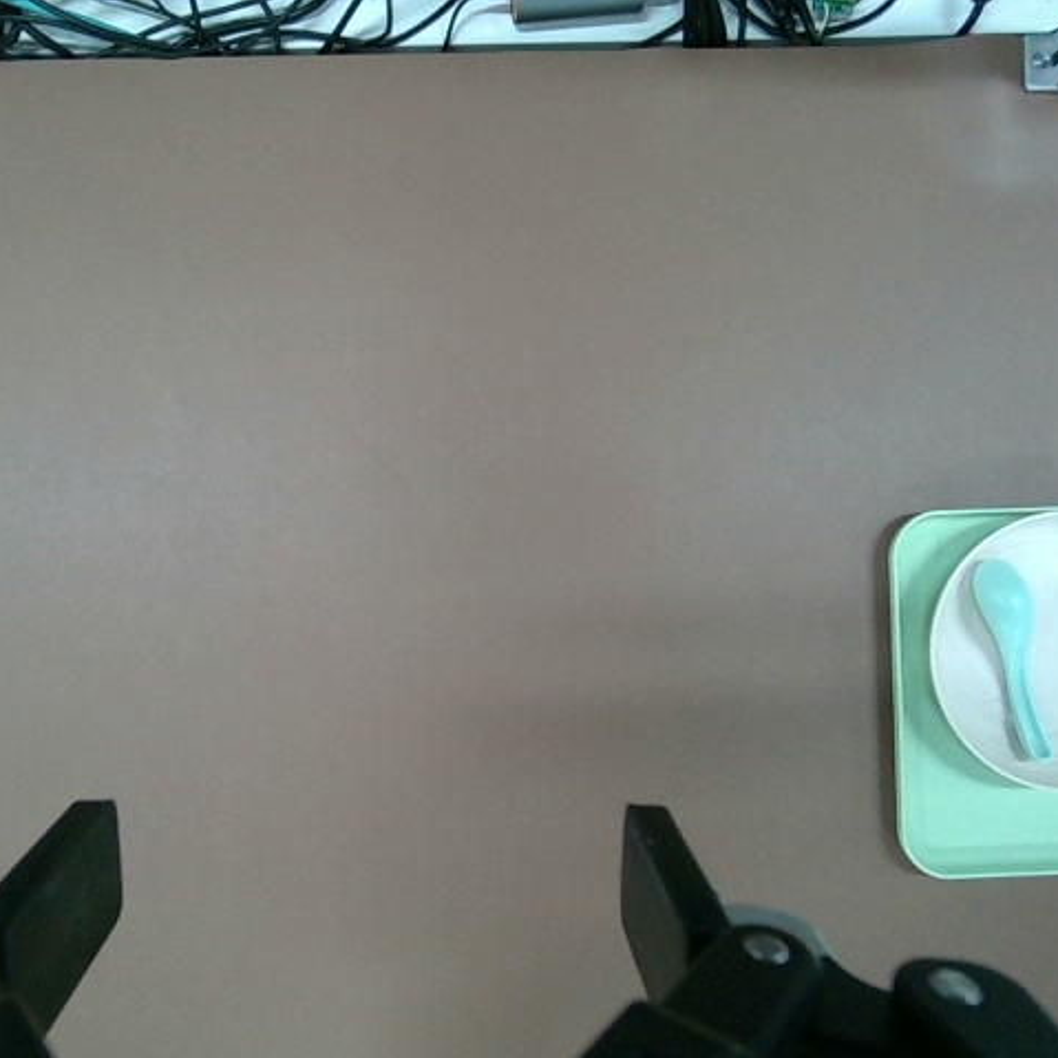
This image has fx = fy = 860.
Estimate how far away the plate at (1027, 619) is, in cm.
60.5
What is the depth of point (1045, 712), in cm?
60.5
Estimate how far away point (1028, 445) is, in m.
0.619
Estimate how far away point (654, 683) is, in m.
0.616
